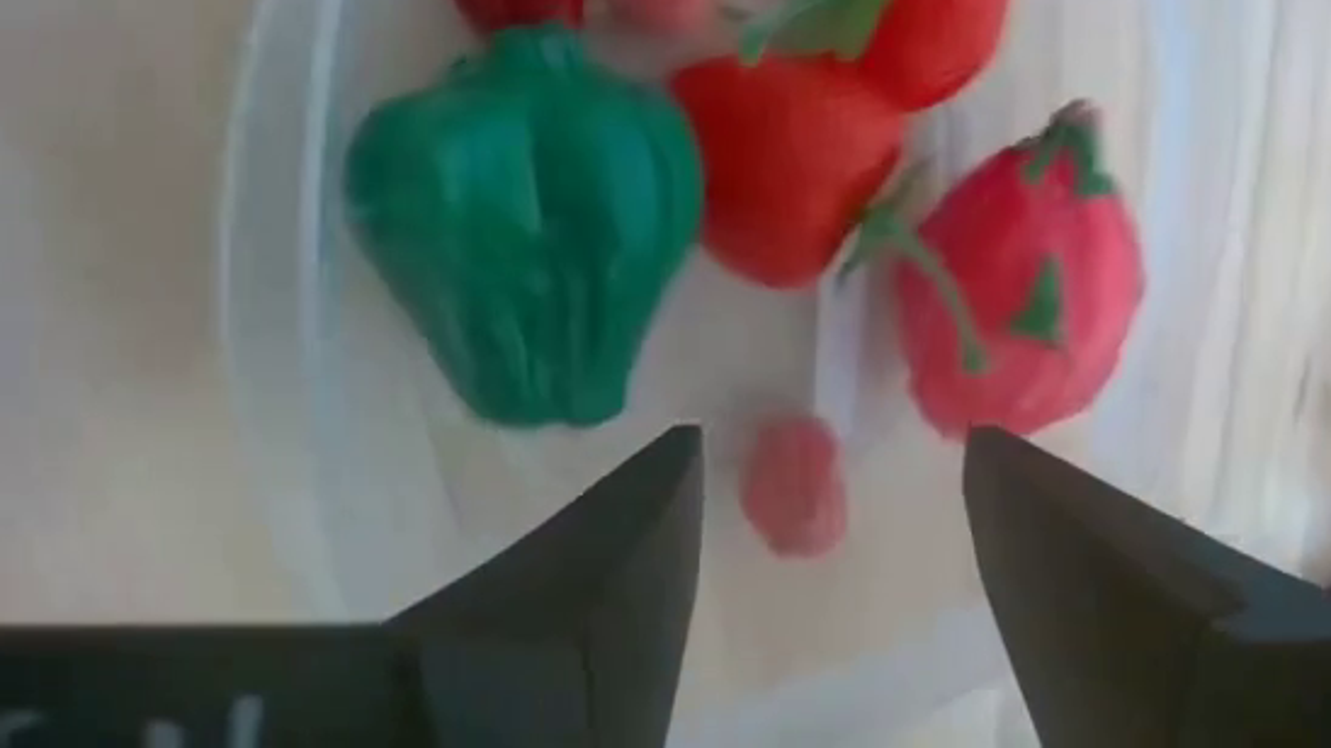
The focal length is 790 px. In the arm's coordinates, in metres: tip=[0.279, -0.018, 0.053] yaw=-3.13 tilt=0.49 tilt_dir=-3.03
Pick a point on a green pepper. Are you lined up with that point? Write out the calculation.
Green pepper: at (523, 239)
Going straight down, the gripper lands at: (666, 313)
Error right in the picture ≈ -0.037 m
Error up in the picture ≈ 0.028 m
Picture right, in the arm's axes = (cos(yaw), sin(yaw)) = (cos(-3.13), sin(-3.13)) = (-1.000, -0.012)
Picture up, in the arm's axes = (-sin(yaw), cos(yaw)) = (0.012, -1.000)
Move = error right × picture right + error up × picture up = -0.037 × (-1.000, -0.012) + 0.028 × (0.012, -1.000) = (0.037, -0.028) m
Target = tip + move = (0.279, -0.018) + (0.037, -0.028) = (0.316, -0.046) m
Length of the move = √(0.037² + (-0.028)²) = 0.046 m
Lined up (within 0.02 m)? 0.046 ≥ 0.02, so no
